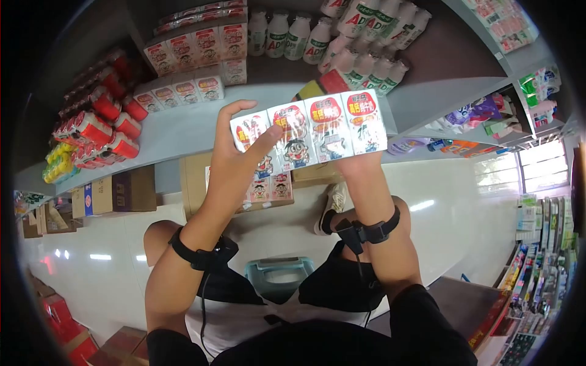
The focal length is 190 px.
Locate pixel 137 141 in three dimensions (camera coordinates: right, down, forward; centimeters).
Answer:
(-38.9, -11.9, 30.6)

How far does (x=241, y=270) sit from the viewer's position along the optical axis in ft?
2.74

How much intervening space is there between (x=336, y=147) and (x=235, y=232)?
737mm

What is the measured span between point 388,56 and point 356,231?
0.38 m

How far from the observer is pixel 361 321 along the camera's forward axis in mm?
380

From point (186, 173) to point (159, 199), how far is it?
0.56m

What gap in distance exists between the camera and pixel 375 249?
309 millimetres

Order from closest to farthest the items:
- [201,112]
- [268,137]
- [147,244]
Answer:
1. [268,137]
2. [147,244]
3. [201,112]

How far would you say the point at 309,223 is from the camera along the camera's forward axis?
2.962 feet

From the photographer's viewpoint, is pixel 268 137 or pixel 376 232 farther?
pixel 376 232

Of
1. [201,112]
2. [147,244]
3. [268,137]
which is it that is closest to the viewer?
[268,137]

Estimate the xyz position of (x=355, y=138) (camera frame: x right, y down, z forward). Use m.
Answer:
(0.072, -0.069, 0.233)

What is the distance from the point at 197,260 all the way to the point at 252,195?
19.8 cm

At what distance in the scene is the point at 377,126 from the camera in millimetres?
228

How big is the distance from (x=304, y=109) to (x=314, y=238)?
804 mm

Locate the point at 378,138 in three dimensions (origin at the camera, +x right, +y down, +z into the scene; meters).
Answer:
(0.104, -0.071, 0.230)

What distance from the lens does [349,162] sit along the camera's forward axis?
27.4 cm

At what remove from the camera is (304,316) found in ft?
1.23

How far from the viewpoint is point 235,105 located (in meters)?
0.22

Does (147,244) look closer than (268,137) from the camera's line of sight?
No

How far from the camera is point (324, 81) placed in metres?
0.27

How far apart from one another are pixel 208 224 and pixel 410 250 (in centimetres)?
33.5
